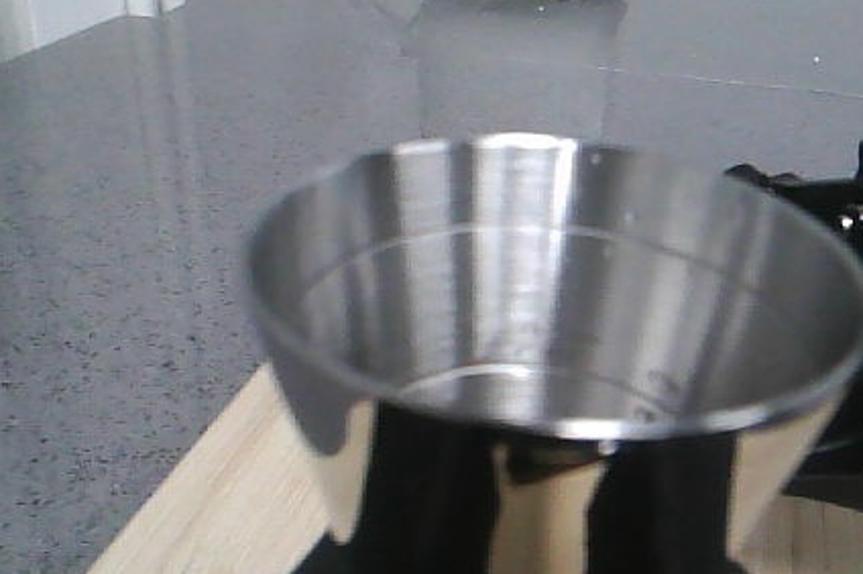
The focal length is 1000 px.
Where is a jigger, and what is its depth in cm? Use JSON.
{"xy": [560, 357], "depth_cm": 12.1}
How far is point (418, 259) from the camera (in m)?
0.11
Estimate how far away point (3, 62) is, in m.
0.68
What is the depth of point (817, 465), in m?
0.23
